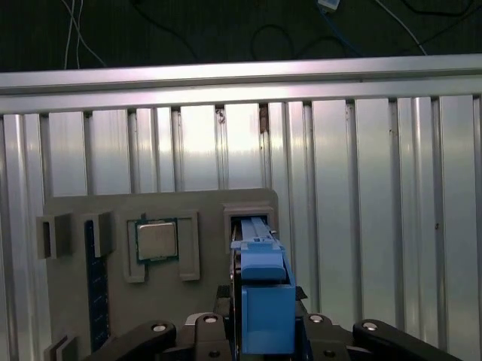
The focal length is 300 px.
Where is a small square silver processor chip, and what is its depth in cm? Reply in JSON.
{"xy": [156, 236], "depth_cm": 25.5}
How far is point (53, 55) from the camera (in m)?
1.101
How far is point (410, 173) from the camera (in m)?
0.278
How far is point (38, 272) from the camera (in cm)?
27.2
